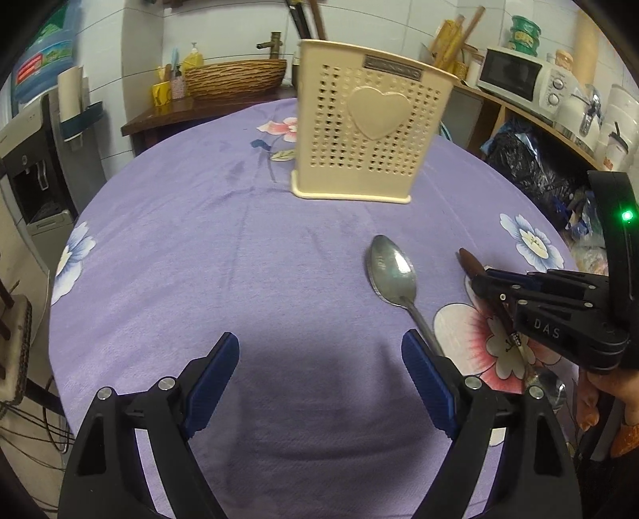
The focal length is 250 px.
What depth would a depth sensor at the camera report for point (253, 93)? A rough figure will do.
63 cm
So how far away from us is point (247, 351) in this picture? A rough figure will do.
13 cm
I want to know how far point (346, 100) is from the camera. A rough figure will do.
17 cm
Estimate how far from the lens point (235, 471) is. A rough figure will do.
9 cm
